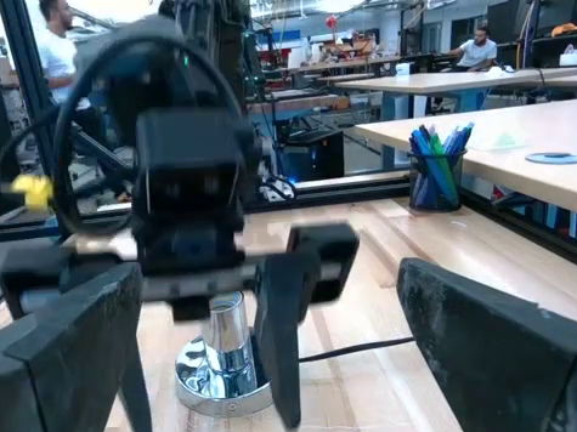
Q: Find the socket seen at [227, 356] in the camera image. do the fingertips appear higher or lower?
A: higher
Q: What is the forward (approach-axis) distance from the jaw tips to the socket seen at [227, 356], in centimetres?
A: 16.9 centimetres
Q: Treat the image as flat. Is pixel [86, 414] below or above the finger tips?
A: below
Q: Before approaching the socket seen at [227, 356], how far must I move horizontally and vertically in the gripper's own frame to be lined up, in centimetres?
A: 1.7 centimetres to the left and 16.4 centimetres down
